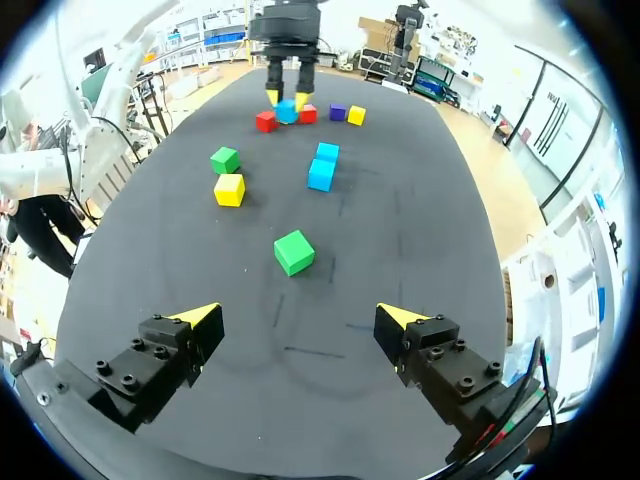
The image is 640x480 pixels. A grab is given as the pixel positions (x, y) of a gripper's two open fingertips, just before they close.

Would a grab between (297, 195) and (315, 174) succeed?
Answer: No

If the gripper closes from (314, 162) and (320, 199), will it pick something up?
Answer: Yes

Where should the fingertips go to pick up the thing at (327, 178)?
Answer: [[302, 175], [339, 184]]

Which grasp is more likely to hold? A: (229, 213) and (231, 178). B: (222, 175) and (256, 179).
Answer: A

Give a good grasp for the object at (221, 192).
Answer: [[205, 211], [258, 180]]

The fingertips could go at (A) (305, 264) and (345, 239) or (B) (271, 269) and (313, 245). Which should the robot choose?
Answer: B

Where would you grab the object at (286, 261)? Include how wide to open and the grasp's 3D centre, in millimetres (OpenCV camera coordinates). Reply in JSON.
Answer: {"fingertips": [[272, 269], [313, 246]], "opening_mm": 52, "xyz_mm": [-13, 26, 225]}

